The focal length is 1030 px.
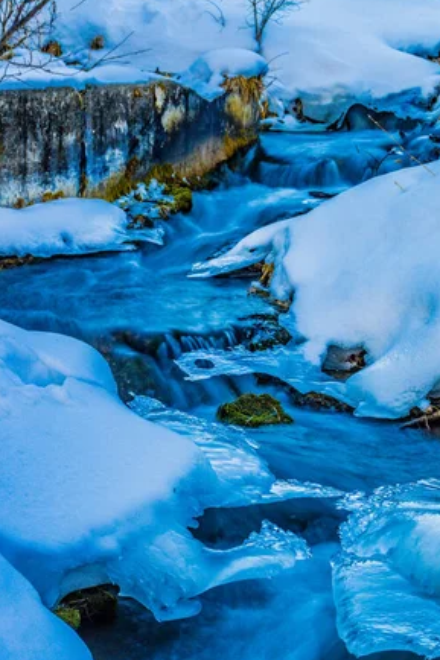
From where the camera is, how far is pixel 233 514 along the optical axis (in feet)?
13.3

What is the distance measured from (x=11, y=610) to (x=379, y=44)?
1075 cm

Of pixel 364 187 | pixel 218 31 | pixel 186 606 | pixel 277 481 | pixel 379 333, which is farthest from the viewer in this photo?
pixel 218 31

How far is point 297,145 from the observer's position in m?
9.76

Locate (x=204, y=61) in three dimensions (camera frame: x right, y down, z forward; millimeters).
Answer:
(-137, -2414, 9249)

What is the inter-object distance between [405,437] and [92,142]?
409 cm

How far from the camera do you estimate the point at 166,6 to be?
11369 millimetres

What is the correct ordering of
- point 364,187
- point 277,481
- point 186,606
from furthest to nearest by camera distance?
point 364,187 → point 277,481 → point 186,606

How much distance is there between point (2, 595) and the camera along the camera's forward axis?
8.28ft

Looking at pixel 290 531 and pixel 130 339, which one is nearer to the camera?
pixel 290 531

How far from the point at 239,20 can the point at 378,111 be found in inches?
85.5

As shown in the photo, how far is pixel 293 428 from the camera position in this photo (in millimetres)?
5055

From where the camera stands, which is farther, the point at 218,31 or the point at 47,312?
the point at 218,31

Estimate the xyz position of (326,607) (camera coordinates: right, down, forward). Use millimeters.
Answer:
(368, 959, 3574)

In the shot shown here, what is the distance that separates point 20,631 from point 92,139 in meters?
6.00

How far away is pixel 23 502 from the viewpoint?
10.1ft

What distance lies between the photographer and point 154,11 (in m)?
10.9

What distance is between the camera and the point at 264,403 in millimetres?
5144

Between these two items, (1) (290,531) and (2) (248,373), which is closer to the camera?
(1) (290,531)

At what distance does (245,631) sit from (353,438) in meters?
1.62

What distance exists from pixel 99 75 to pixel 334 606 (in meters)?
5.62

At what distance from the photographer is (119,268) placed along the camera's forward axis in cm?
735

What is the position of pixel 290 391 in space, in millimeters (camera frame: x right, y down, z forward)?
(367, 323, 5416)
